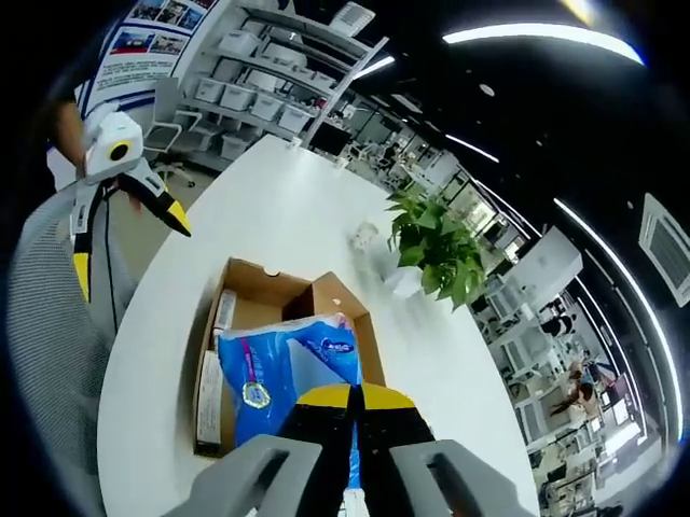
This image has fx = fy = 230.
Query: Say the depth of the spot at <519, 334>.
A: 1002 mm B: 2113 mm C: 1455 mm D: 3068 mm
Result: B
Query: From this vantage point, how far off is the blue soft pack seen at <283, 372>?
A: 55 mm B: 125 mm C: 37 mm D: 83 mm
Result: B
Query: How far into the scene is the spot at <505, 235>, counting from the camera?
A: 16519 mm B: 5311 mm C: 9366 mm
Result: B
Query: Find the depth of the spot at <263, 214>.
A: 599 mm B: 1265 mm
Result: A
